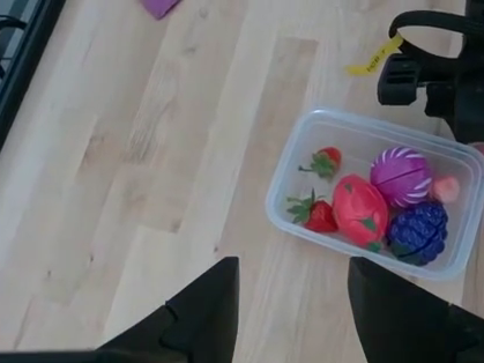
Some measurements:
If I poke the left side of the striped purple-pink ball located at [400, 169], as seen in the image, does it move closer to the small red strawberry located at [327, 157]? no
After a horizontal mirror of the image, is the striped purple-pink ball located at [400, 169] found to the right or left of the small red strawberry located at [327, 157]? left
